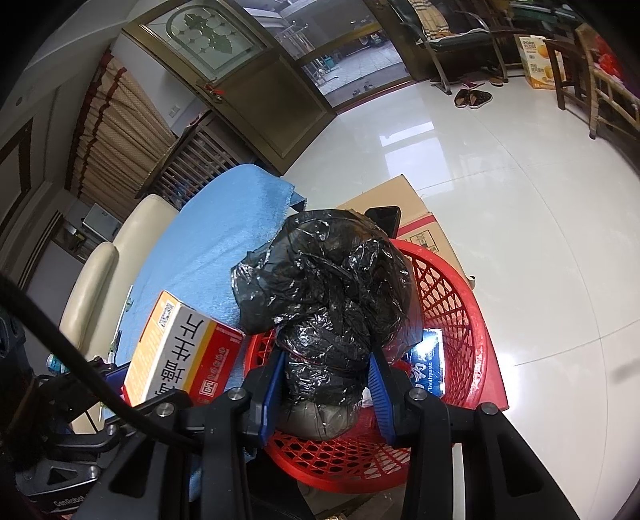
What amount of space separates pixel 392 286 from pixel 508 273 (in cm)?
76.3

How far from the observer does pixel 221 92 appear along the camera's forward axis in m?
1.285

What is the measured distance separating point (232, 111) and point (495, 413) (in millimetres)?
2054

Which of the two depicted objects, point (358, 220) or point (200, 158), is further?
point (200, 158)

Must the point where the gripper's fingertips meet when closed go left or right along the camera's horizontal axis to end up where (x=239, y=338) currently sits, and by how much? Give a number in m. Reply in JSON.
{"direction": "left", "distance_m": 0.049}

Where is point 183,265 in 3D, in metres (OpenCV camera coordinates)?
(-0.280, -0.034, 0.436)

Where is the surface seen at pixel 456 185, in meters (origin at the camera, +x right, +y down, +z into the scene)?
(0.583, -0.422, 0.907)

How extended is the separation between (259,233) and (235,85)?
73.92 inches

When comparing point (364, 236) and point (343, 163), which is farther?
point (343, 163)

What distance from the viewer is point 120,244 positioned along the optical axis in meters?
0.802

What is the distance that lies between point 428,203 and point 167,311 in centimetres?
105.9

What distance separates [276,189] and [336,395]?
14.12 inches

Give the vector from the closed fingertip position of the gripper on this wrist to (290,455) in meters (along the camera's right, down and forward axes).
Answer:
(-0.033, 0.129, 0.061)

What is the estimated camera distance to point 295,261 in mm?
103

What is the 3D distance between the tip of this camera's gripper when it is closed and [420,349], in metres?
0.176

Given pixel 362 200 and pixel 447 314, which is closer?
pixel 447 314

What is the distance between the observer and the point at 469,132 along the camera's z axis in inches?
39.18

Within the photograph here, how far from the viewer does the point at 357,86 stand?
2230 millimetres

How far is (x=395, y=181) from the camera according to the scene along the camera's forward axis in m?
0.466

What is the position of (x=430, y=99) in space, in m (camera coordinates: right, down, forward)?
(0.820, -1.405, 1.365)

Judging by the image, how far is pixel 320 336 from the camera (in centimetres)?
10.3

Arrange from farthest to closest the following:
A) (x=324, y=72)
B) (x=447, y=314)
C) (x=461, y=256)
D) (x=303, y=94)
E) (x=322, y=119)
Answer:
(x=324, y=72), (x=322, y=119), (x=303, y=94), (x=461, y=256), (x=447, y=314)

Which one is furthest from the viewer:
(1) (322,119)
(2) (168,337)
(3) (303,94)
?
(1) (322,119)

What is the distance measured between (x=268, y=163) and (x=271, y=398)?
208.8cm

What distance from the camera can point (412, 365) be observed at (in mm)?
255

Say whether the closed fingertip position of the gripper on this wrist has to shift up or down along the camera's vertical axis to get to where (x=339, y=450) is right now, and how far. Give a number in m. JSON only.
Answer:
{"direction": "down", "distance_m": 0.141}

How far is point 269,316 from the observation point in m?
0.103
